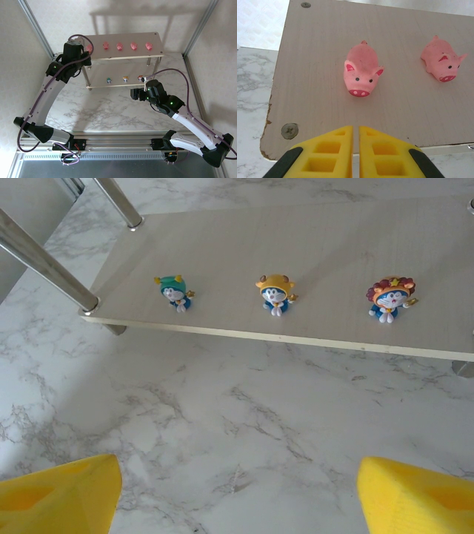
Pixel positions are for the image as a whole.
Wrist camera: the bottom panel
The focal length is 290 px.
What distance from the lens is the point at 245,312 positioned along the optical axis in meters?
0.331

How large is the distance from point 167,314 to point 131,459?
0.185 m

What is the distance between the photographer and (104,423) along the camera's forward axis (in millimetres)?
394

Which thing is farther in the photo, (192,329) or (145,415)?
(145,415)

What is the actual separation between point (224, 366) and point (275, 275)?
0.467ft

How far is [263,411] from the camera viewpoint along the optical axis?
342 mm

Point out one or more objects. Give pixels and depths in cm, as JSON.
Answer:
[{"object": "teal figurine", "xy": [175, 290], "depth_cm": 32.9}]

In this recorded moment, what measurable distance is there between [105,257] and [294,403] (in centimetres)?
46.4

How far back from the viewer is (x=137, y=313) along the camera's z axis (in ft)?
1.237

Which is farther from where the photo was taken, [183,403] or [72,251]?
[72,251]

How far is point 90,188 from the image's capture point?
701mm

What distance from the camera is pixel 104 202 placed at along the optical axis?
25.78 inches

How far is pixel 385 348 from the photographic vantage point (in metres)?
0.273

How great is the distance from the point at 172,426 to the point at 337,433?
19.7cm

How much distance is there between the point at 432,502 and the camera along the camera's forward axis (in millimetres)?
63

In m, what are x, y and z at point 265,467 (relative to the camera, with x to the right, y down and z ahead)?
(0.030, 0.118, 0.314)

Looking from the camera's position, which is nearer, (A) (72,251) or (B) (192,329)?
(B) (192,329)

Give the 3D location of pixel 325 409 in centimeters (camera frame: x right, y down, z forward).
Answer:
(9.8, 5.7, 32.3)
